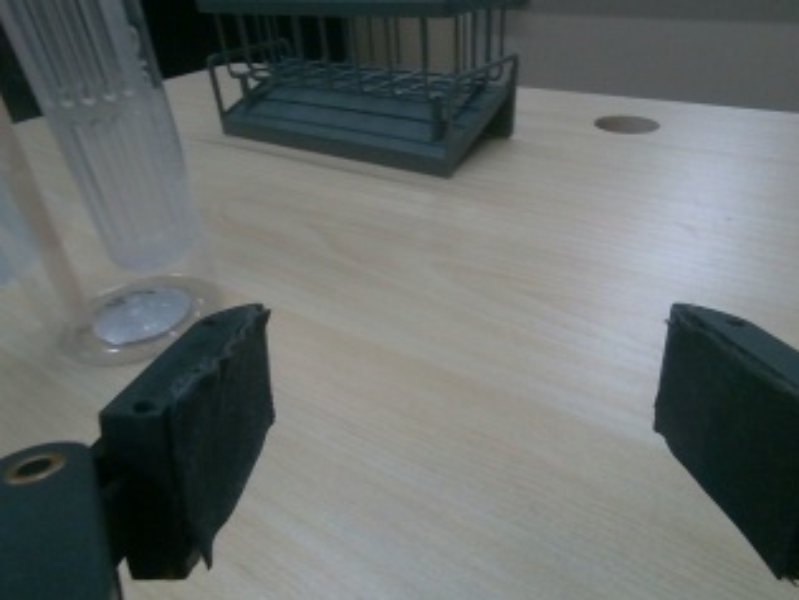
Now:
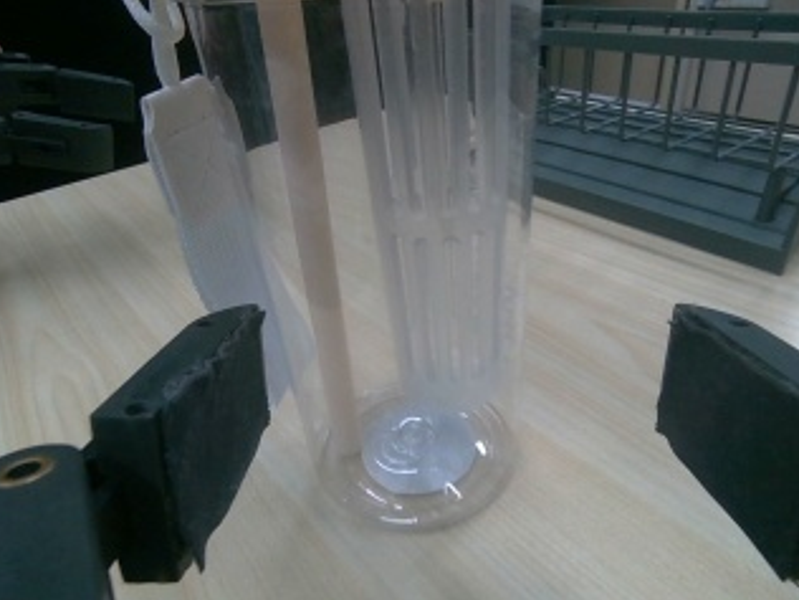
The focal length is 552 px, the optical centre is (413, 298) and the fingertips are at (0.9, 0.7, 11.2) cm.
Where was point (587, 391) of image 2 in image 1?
[292, 268]
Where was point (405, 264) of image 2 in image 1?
[87, 143]
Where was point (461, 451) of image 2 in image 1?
[176, 310]
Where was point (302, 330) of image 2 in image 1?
[20, 238]
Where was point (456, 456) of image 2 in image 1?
[172, 314]
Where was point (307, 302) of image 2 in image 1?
[21, 216]
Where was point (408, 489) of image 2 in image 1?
[132, 339]
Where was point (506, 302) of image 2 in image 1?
[179, 174]
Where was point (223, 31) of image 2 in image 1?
out of view
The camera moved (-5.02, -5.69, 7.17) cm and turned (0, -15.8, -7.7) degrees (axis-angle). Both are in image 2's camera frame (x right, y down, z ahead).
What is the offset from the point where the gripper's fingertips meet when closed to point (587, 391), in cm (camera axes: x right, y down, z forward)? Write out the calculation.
In image 1: (292, 268)
Lens distortion: small
With the camera's turn undone = (292, 268) rotated by (0, 15.8, 7.7) degrees = (451, 263)
Shift in x = 451 − 587 = -136 px
Pixels from centre = 451 − 413 = 38 px
Depth = (focal length × move right − pixels from centre × move ahead) ÷ shift = (552 × (-5.02) − 38 × 7.17) ÷ (-136) = (-2771.04 − 272.46) ÷ (-136) = -3043.5 ÷ (-136) = 22.4 cm
Right of the camera = (x − centre x) × depth ÷ focal length = (587 − 413) × 22.4 ÷ 552 = 7.1 cm
Down from the camera = (y − centre y) × depth ÷ focal length = (391 − 298) × 22.4 ÷ 552 = 3.8 cm
Offset = (right, down, depth) − fingertips = (7.1, 3.8, 22.4) − (0.9, 0.7, 11.2) = (6.2, 3.1, 11.2) cm
Between the fingers? no
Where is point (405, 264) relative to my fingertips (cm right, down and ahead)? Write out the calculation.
In image 1: (87, 143)
Lens distortion: small
With the camera's turn undone = (87, 143) rotated by (0, 15.8, 7.7) degrees = (287, 131)
Shift in y = 131 − 264 = -133 px
Pixels from centre = 131 − 298 = -167 px
Depth = (focal length × move down − pixels from centre × move ahead) ÷ shift = (552 × (-5.69) − (-167) × 7.17) ÷ (-133) = (-3140.88 − (-1197.39)) ÷ (-133) = -1943.49 ÷ (-133) = 14.6 cm
Right of the camera = (x − centre x) × depth ÷ focal length = (405 − 413) × 14.6 ÷ 552 = -0.2 cm
Down from the camera = (y − centre y) × depth ÷ focal length = (264 − 298) × 14.6 ÷ 552 = -0.9 cm
Offset = (right, down, depth) − fingertips = (-0.2, -0.9, 14.6) − (0.9, 0.7, 11.2) = (-1.1, -1.6, 3.4) cm
Between the fingers? no
